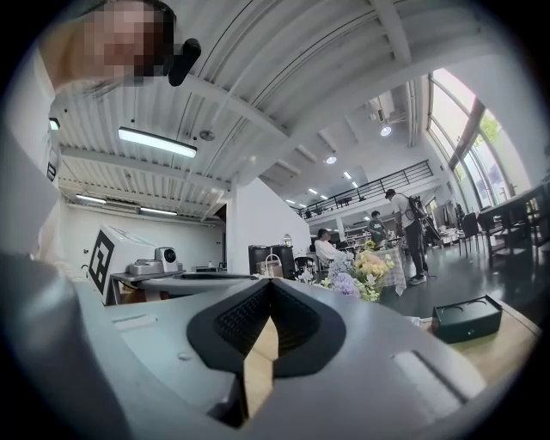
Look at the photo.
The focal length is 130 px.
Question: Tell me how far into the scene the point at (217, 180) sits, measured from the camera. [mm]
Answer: 2832 mm

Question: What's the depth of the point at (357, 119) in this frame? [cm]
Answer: 383.7 cm

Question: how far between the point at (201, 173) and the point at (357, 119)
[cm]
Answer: 575.4 cm

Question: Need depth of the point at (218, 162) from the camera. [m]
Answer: 2.288 m

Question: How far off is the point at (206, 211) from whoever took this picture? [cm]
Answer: 410.3 cm

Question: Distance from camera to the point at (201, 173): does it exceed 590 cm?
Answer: no

